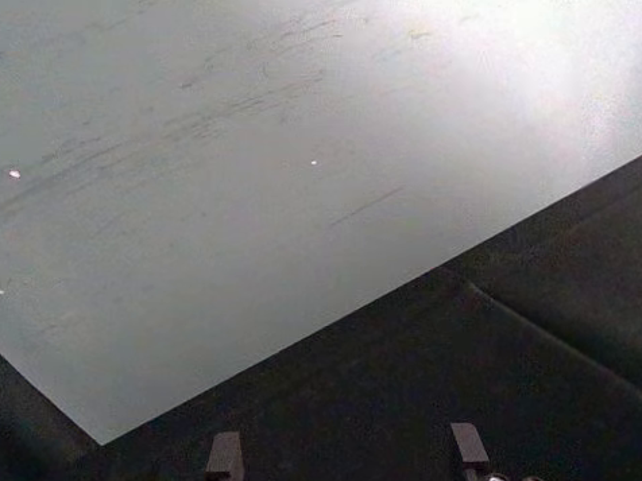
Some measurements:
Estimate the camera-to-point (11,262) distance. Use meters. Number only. 0.609
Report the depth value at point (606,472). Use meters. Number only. 0.248
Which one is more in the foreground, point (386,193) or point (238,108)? point (238,108)
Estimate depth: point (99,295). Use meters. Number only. 0.652
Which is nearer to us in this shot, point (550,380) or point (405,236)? point (550,380)
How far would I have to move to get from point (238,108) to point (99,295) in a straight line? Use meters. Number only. 0.285
